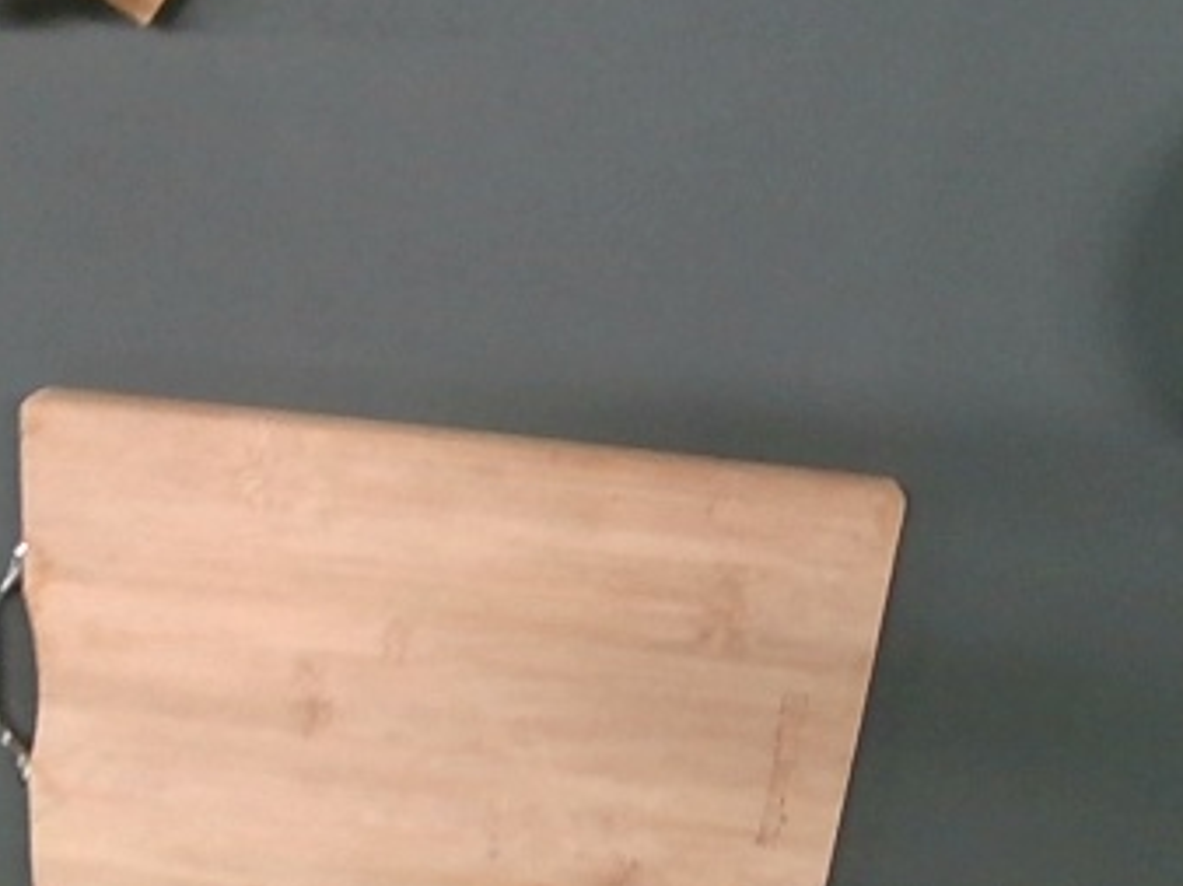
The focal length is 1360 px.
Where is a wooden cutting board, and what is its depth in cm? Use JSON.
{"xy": [467, 709], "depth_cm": 53.6}
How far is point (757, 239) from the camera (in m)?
0.479
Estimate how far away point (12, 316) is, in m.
0.515
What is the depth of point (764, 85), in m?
0.463
